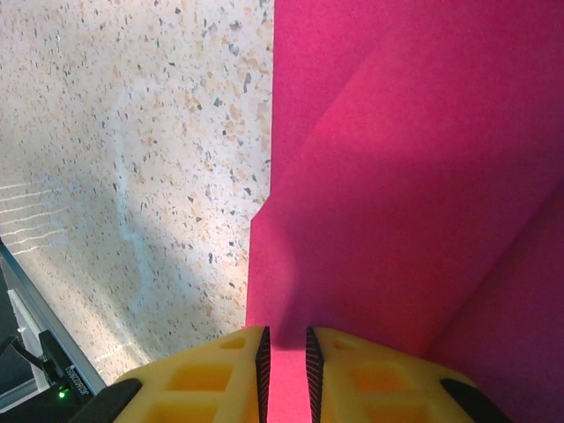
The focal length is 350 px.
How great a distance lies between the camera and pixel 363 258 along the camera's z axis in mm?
73

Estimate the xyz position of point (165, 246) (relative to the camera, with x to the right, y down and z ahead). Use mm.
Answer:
(-49, 13, 144)

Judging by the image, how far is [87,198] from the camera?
0.632 feet

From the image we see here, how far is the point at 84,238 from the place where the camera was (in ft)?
0.713

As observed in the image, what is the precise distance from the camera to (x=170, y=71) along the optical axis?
0.361ft

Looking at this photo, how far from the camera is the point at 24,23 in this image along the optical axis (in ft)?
0.613

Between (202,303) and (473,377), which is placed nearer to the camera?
(473,377)

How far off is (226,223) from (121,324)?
14.6cm

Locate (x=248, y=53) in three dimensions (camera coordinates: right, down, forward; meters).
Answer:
(-0.009, -0.041, 0.086)

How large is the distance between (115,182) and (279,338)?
112 millimetres

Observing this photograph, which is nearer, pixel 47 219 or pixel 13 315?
pixel 47 219

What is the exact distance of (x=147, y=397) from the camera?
57 mm

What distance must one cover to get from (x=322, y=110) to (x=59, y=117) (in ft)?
0.590

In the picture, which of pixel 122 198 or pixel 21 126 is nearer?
pixel 122 198

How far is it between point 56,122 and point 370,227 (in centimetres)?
19.9

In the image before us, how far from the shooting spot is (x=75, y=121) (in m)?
0.175

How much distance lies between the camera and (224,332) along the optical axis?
13.1cm

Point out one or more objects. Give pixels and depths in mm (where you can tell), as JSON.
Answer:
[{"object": "rail", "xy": [48, 314]}, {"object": "sheet", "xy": [397, 176], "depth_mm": 64}]
